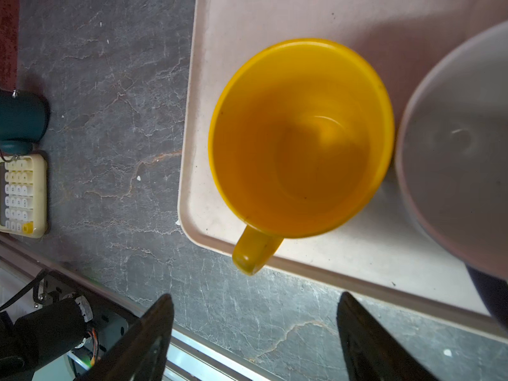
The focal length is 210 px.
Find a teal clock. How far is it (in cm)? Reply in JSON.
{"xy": [8, 115], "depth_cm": 31.0}
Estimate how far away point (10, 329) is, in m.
0.23
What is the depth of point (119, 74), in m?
0.28
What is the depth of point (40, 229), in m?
0.34
